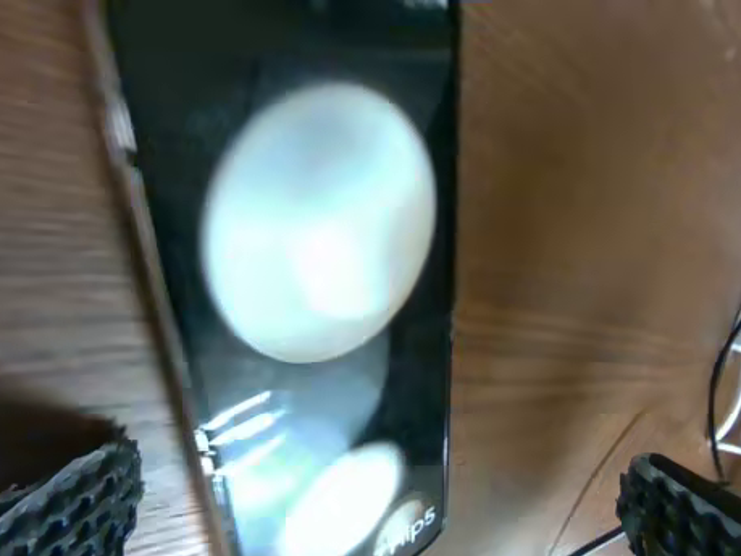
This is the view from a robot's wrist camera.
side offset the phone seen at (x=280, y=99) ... Left 18 mm.
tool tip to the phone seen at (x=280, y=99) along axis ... 25 mm.
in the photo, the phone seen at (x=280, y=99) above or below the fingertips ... Above.
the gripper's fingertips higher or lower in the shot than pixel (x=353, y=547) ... Higher.
